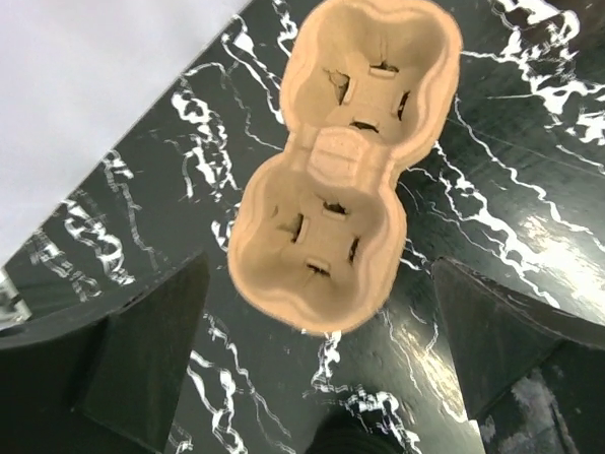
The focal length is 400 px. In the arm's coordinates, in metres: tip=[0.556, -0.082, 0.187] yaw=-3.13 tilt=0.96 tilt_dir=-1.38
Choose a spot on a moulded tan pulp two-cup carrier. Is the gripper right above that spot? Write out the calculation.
Moulded tan pulp two-cup carrier: pixel (371, 80)
Where the gripper would land: (362, 257)
Error right in the image ≈ 0.001 m
Error up in the image ≈ 0.123 m
Image right, in the arm's axes = (cos(yaw), sin(yaw)) = (cos(-3.13), sin(-3.13)) = (-1.000, -0.012)
Image up, in the arm's axes = (-sin(yaw), cos(yaw)) = (0.012, -1.000)
Move = error right × image right + error up × image up = 0.001 × (-1.000, -0.012) + 0.123 × (0.012, -1.000) = (0.000, -0.123) m
Target = tip + move = (0.556, -0.082) + (0.000, -0.123) = (0.556, -0.205) m
Distance to move = √(0.000² + (-0.123)²) = 0.123 m
Lined up (within 0.02 m)? 0.123 ≥ 0.02, so no
